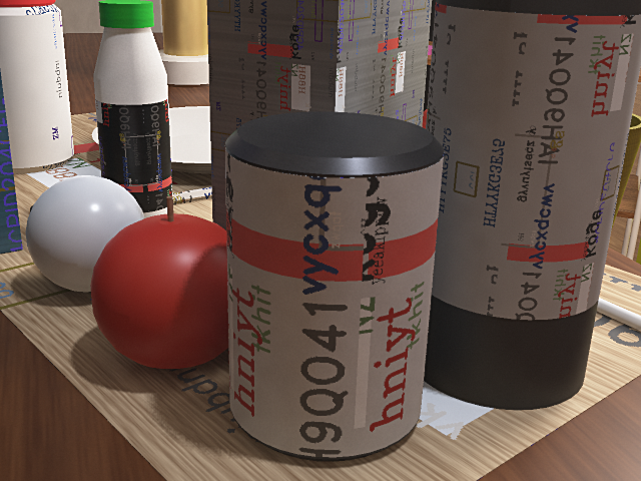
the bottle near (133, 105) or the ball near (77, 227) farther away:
The bottle
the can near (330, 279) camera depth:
9.3 inches
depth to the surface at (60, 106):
22.7 inches
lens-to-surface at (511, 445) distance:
11.0 inches
